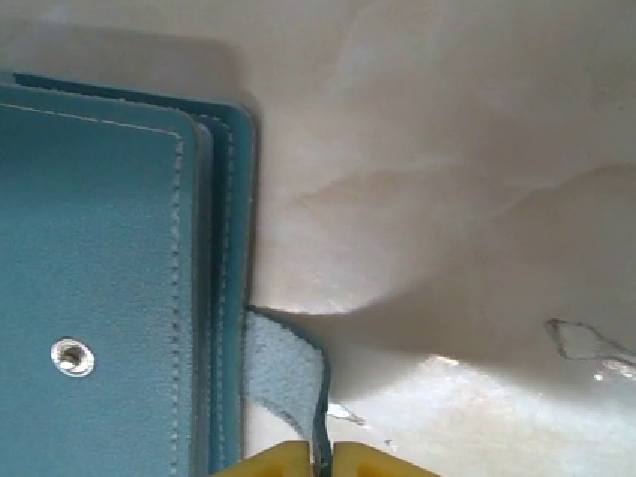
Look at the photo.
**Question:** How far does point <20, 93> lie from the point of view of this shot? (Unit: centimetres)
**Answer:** About 10.8 cm from the camera.

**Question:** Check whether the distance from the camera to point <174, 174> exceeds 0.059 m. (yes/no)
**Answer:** Yes.

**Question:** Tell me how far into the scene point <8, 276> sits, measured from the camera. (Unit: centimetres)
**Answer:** It's about 12.2 cm away.

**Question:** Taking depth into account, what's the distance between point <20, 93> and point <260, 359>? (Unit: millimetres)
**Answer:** 68 mm or so.

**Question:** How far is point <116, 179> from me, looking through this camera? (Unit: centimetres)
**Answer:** Estimated at 10.5 cm.

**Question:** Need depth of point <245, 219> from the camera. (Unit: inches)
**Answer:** 4.4 in from the camera.

